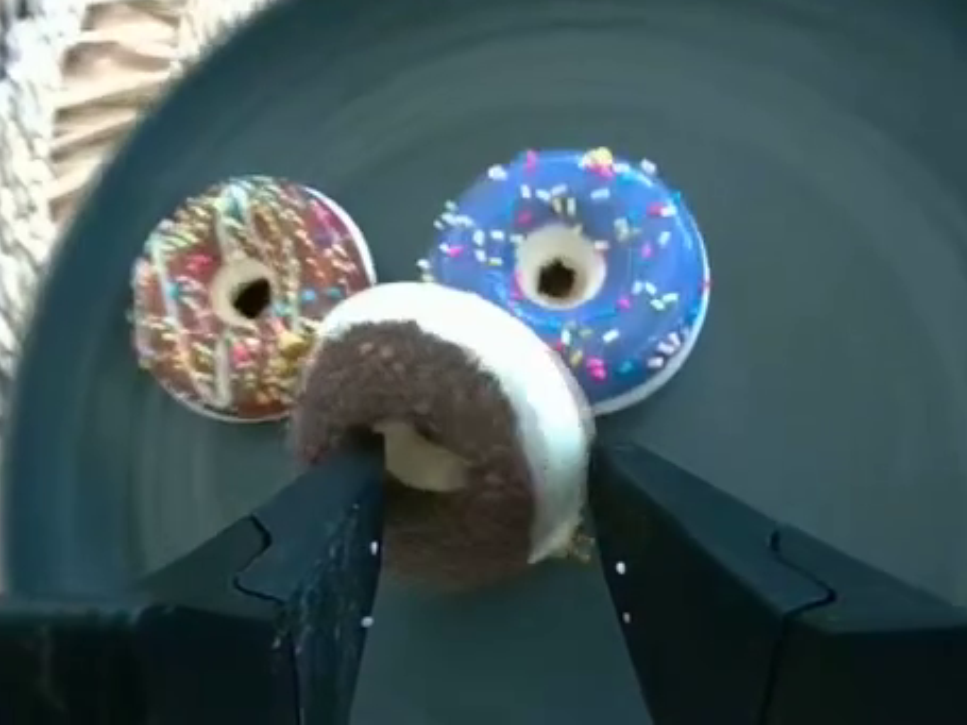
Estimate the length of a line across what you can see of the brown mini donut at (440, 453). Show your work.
Actual size ≈ 4.8 cm
Edge pixels: (345, 304), (548, 555)
Apparent size = √((548 − 345)² + (555 − 304)²) = 323 px
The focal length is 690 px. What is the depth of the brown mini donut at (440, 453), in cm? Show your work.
Distance = focal length × actual size ÷ apparent size = 690 × 4.8 ÷ 323 = 10.3 cm
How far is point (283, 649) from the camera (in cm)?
6.4
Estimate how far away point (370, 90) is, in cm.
14.7
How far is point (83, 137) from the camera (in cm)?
18.3
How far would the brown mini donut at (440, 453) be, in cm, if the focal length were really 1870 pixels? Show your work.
Distance = focal length × actual size ÷ apparent size = 1870 × 4.8 ÷ 323 = 27.8 cm
